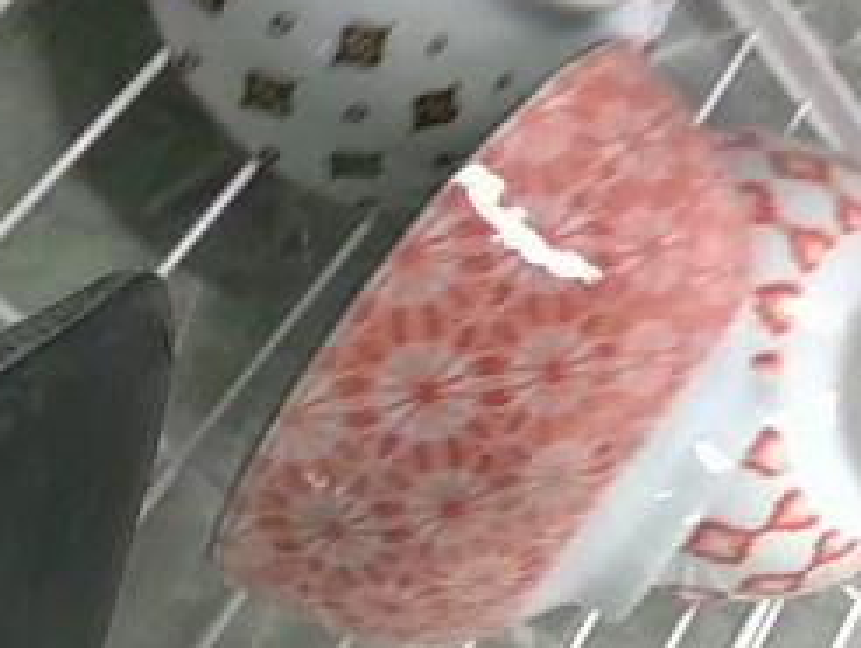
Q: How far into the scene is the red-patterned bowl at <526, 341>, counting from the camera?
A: 19 cm from the camera.
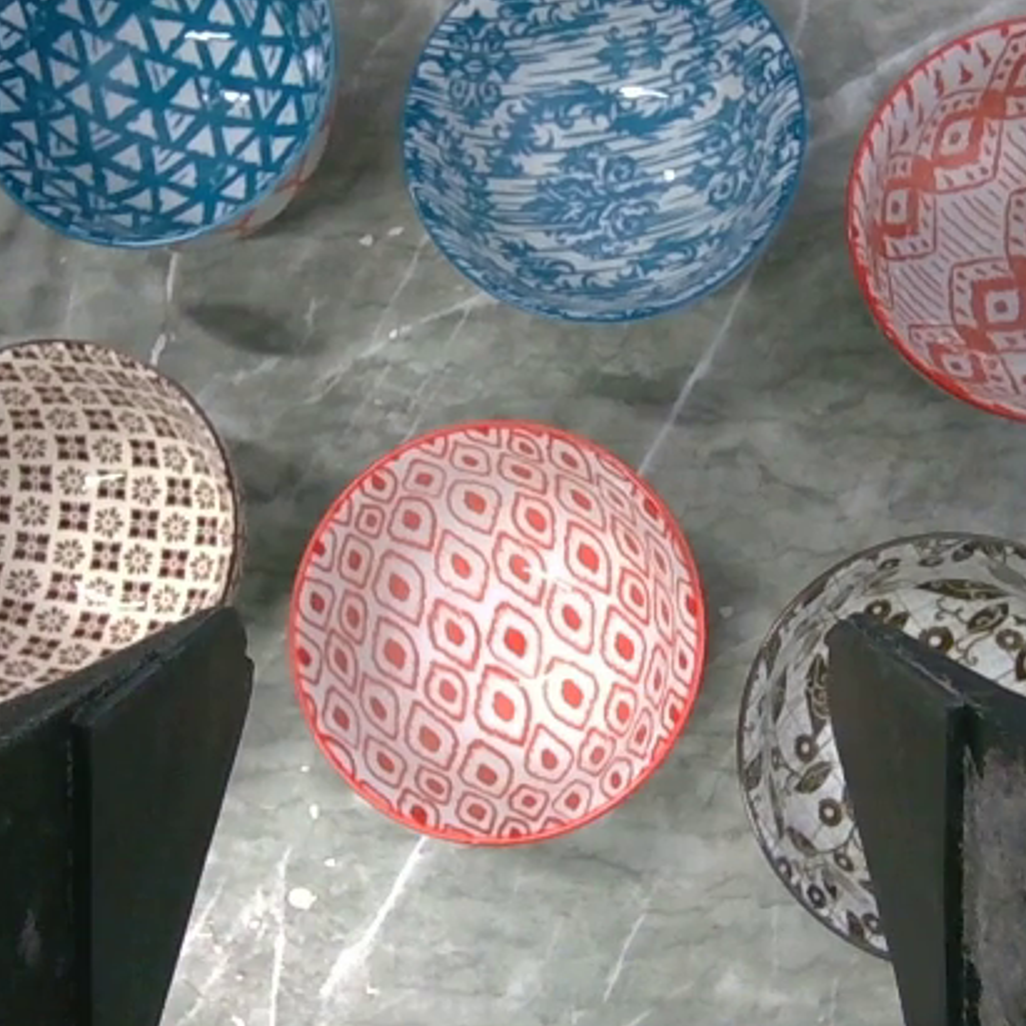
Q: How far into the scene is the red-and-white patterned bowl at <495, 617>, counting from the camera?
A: 32 cm from the camera.
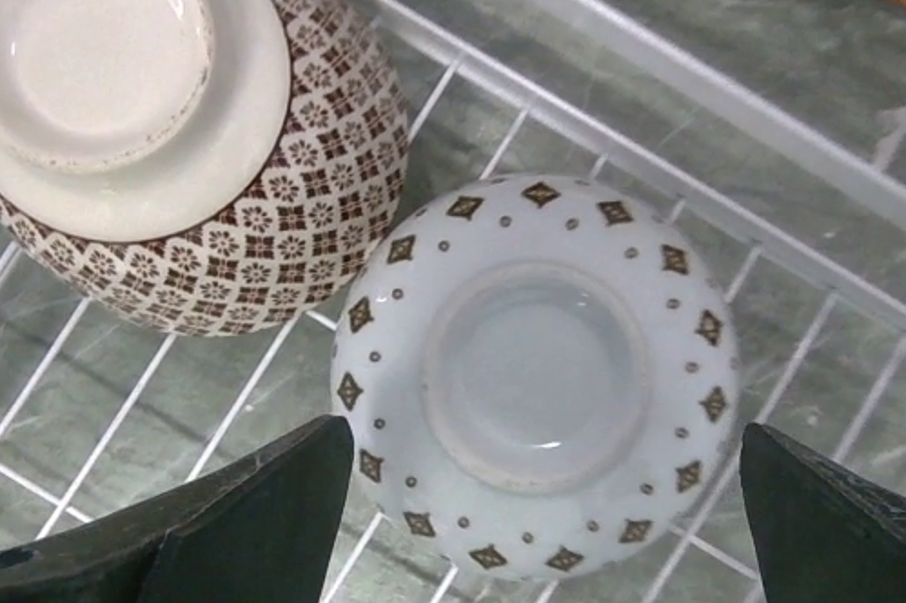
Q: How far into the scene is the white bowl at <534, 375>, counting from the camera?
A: 15 cm from the camera.
